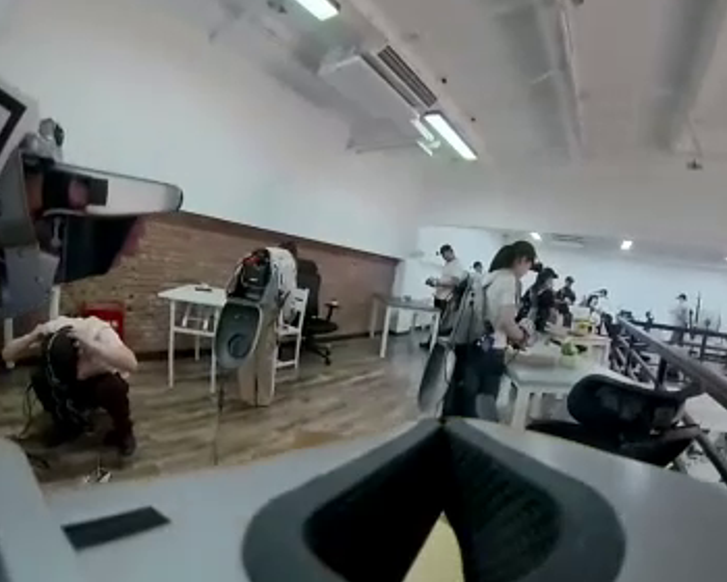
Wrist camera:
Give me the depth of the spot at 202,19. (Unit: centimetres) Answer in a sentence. The z-distance from the camera to the spot at 202,19 is 218.6 centimetres.
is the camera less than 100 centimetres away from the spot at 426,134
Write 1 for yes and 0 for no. 0
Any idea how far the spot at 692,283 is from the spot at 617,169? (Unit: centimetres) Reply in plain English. Straight-line distance, the spot at 692,283 to the spot at 617,169: 210.0 centimetres.
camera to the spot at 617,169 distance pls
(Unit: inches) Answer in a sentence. Relative to the camera, the spot at 617,169 sits at a depth of 124.6 inches.
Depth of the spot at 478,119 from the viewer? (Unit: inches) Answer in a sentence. The spot at 478,119 sits 141.1 inches from the camera.
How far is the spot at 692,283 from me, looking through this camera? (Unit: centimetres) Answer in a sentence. The range from the camera to the spot at 692,283 is 295.7 centimetres.
